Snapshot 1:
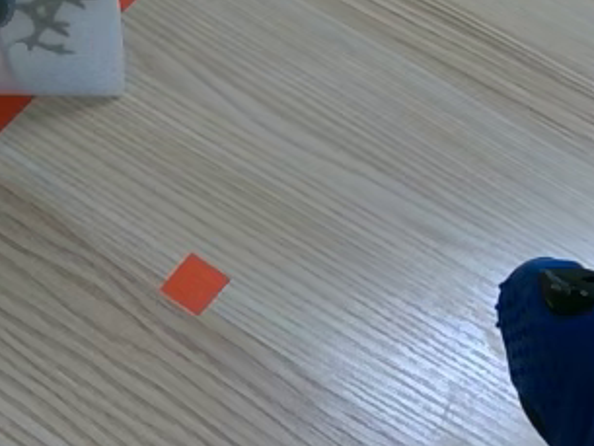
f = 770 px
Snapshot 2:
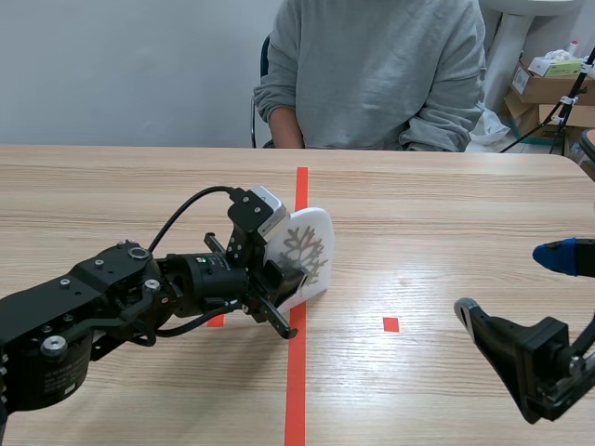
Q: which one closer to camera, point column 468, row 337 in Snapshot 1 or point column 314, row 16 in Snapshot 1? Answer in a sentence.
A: Out of point column 468, row 337 in Snapshot 1 and point column 314, row 16 in Snapshot 1, closest to the camera is point column 468, row 337 in Snapshot 1.
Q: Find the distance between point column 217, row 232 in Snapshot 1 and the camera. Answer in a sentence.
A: Along the camera's viewing axis, point column 217, row 232 in Snapshot 1 is 31.6 cm out.
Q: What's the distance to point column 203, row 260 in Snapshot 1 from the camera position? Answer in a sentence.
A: Point column 203, row 260 in Snapshot 1 has a depth from the camera of 31.0 cm.
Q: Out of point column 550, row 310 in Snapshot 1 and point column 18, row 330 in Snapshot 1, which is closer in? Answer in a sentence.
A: Between point column 550, row 310 in Snapshot 1 and point column 18, row 330 in Snapshot 1, the one that comes first in depth is point column 550, row 310 in Snapshot 1.
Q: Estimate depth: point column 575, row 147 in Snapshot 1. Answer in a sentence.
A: Measured from the camera, point column 575, row 147 in Snapshot 1 is 36.0 cm away.
